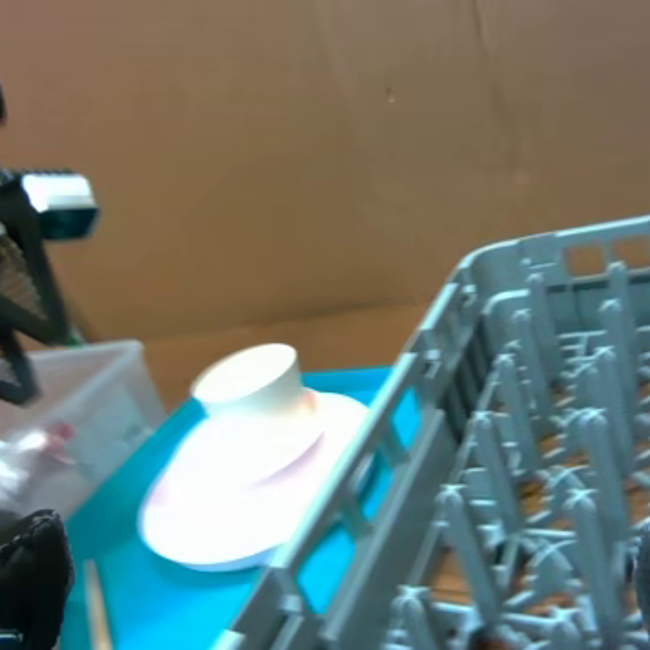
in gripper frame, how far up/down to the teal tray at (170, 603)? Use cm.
Down 24.5 cm

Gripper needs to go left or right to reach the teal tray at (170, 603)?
Left

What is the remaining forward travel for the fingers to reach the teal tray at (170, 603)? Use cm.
19.6 cm

